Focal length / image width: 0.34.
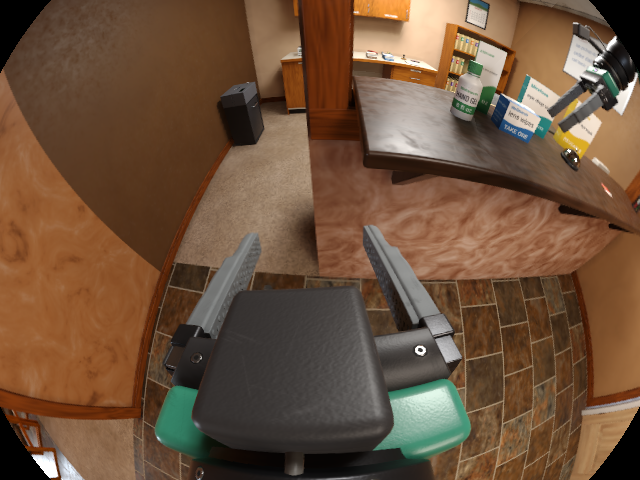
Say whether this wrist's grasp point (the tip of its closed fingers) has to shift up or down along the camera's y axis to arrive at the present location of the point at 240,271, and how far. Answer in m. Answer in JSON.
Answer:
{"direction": "down", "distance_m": 0.019}

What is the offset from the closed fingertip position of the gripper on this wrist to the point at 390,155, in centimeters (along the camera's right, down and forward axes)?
(10.6, -11.7, 10.9)

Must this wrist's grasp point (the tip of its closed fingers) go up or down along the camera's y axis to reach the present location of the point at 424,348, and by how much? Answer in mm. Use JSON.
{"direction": "down", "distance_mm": 33}

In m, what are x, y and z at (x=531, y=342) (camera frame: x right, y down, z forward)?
(1.571, 0.761, 0.931)

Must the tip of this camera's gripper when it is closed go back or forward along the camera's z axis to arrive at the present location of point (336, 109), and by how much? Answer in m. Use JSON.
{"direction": "forward", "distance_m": 0.281}

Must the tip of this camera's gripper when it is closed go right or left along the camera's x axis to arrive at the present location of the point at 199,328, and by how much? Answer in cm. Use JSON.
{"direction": "left", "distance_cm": 4.2}

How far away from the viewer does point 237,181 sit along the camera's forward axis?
6.073ft

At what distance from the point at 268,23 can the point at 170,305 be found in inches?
133.81

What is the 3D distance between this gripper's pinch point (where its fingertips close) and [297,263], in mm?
1236

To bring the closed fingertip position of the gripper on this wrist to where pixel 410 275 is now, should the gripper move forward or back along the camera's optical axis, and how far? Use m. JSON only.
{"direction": "back", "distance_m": 0.066}

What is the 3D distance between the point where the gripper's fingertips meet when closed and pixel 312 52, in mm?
421

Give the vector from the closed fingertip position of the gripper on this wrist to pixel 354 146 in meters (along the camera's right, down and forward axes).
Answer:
(0.102, -0.258, 0.391)

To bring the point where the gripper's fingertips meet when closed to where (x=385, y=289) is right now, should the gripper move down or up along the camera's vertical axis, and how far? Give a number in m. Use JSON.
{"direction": "down", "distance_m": 0.028}

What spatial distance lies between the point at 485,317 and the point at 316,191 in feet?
4.50

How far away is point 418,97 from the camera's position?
417 millimetres

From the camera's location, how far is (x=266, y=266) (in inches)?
54.40

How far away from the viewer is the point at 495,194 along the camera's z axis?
24.25 inches

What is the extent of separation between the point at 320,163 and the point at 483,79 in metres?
0.54

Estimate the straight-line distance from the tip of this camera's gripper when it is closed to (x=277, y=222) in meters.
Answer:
1.44

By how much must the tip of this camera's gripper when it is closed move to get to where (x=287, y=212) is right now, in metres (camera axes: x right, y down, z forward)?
(-0.238, -0.207, 1.452)
